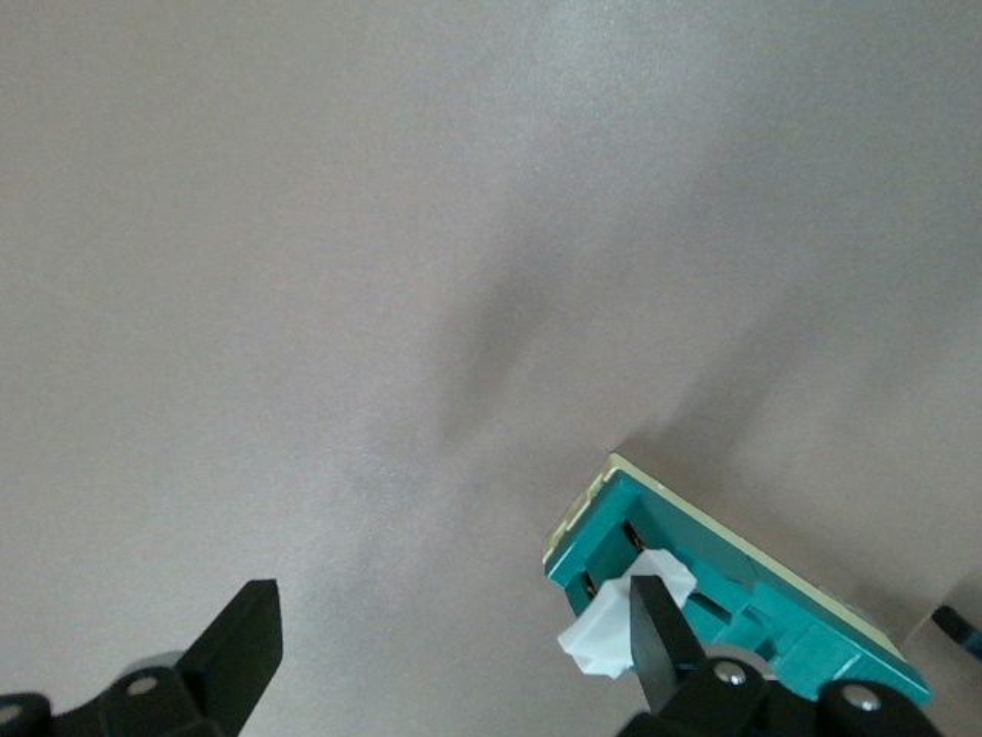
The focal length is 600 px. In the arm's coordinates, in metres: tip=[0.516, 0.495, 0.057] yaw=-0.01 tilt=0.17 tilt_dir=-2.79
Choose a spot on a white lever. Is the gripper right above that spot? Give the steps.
White lever: at (602, 633)
Where the gripper would land: (487, 506)
Gap right in the picture ≈ 0.041 m
Gap up in the picture ≈ -0.013 m
Picture right, in the arm's axes = (cos(yaw), sin(yaw)) = (cos(-0.01), sin(-0.01)) = (1.000, -0.010)
Picture up, in the arm's axes = (-sin(yaw), cos(yaw)) = (0.010, 1.000)
Move = gap right * picture right + gap up * picture up = 0.041 * (1.000, -0.010) + (-0.013) * (0.010, 1.000) = (0.041, -0.013) m
Target = tip + move = (0.516, 0.495) + (0.041, -0.013) = (0.557, 0.482) m
Length of the move = sqrt(0.041^2 + (-0.013)^2) = 0.043 m
Lined up (within 0.02 m)? 0.043 >= 0.02, so no
